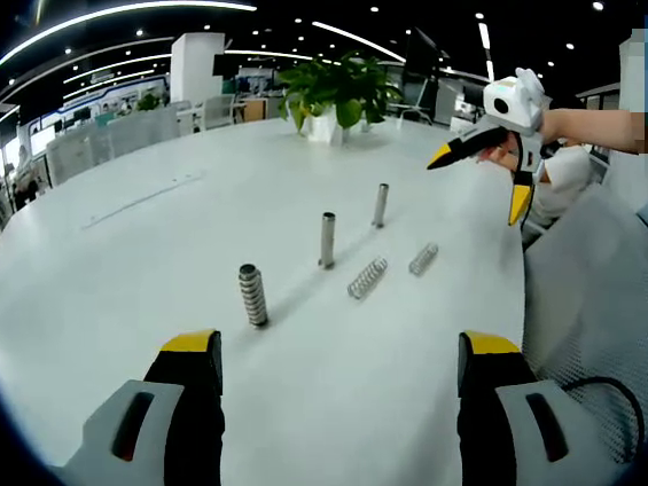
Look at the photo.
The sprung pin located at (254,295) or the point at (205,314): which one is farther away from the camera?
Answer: I'd go with the point at (205,314).
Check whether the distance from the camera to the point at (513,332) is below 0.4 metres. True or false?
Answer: True.
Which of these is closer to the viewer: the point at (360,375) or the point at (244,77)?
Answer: Should be the point at (360,375).
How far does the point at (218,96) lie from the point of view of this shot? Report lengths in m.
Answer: 2.50 metres.
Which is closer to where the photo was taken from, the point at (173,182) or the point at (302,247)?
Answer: That's the point at (302,247).
